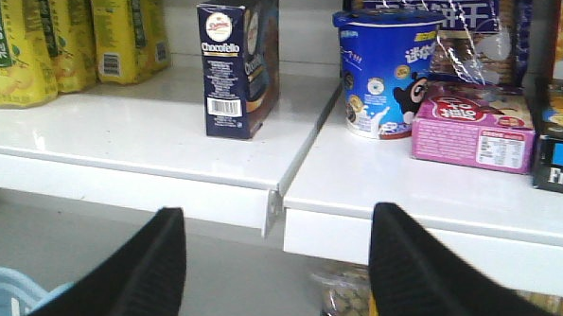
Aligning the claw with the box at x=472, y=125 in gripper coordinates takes 15 centimetres to the right and 6 centimetres down.
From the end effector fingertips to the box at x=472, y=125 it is 28 centimetres.
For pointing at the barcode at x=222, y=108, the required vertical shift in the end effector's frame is down.
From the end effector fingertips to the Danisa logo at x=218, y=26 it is 30 centimetres.
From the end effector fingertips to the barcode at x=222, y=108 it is 30 centimetres.
